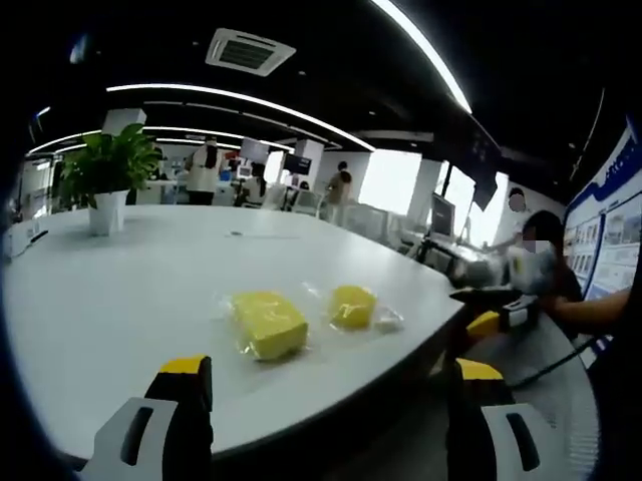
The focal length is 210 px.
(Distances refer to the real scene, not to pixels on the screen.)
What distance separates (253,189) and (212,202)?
2.025ft

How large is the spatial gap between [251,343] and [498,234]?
4672 millimetres

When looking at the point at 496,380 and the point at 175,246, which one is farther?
the point at 175,246

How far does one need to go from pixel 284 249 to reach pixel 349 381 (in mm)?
461

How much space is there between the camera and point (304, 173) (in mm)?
3755

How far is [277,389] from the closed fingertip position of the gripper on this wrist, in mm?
113

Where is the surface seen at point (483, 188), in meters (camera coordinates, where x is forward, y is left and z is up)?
(0.931, -0.860, 0.419)

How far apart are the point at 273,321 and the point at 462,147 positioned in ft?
3.600

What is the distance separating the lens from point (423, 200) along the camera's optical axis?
4531 millimetres

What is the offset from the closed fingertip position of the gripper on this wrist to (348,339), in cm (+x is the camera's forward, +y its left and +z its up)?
(17.2, -2.7, -6.2)

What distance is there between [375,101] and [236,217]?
335.5cm

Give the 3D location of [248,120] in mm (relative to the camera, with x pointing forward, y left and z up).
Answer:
(4668, 2354, 3996)

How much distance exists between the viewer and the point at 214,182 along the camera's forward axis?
7.623 feet

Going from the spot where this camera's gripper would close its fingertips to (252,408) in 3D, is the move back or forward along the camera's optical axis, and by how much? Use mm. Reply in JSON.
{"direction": "forward", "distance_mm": 29}

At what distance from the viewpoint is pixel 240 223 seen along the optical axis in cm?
77.2

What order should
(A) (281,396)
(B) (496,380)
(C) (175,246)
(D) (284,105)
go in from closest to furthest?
(B) (496,380), (A) (281,396), (C) (175,246), (D) (284,105)

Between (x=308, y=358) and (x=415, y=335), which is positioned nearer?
(x=308, y=358)

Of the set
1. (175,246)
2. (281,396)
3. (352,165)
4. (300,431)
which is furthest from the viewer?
(352,165)

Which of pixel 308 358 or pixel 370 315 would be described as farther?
pixel 370 315

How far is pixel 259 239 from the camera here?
2.095 feet

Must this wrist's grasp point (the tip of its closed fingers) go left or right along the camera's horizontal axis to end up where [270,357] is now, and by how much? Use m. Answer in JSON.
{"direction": "left", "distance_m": 0.064}

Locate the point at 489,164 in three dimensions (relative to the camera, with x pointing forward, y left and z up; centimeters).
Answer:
(87.5, -90.3, 56.1)

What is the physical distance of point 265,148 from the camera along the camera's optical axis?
3145mm

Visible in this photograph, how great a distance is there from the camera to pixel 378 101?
2734 mm

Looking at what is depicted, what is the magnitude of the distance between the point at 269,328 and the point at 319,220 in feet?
3.742

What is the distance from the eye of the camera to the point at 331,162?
630.0cm

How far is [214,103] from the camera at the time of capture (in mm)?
3340
